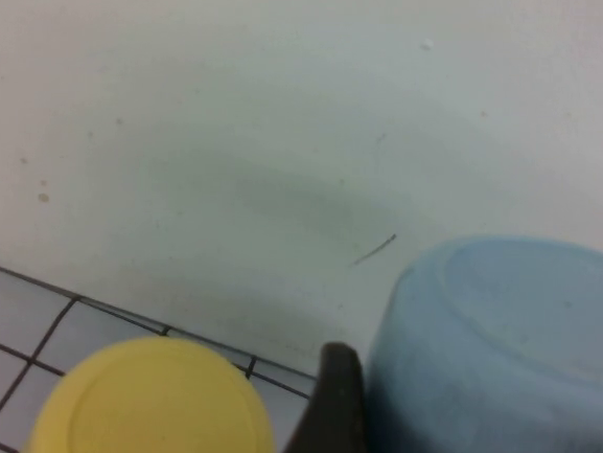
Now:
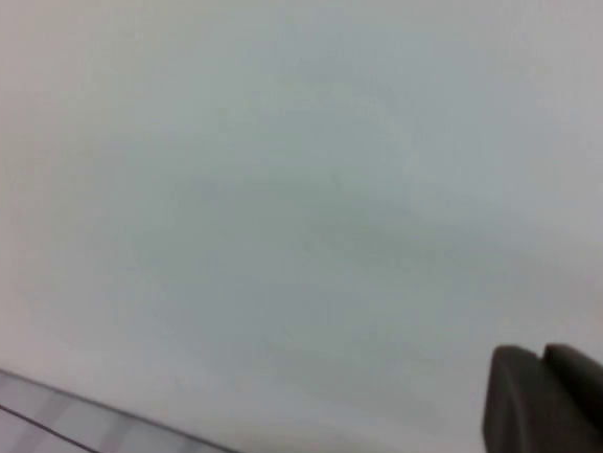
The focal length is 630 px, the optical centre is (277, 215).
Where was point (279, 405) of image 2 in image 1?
[91, 233]
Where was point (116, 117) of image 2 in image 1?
out of view
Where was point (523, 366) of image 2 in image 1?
on the gripper
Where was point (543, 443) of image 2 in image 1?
on the gripper
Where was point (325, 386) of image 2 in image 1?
[153, 208]
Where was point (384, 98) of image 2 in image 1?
out of view
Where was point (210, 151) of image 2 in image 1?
out of view
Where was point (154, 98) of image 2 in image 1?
out of view
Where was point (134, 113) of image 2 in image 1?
out of view
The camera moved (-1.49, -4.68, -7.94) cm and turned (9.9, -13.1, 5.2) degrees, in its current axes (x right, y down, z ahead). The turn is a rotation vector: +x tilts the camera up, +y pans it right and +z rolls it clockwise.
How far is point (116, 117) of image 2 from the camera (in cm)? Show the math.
Match in image 1: out of view, so can't triangulate
Depth ≈ 27.1 cm
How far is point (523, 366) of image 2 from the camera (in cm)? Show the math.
Match in image 1: it moves with the camera, so can't triangulate
Depth ≈ 10.3 cm
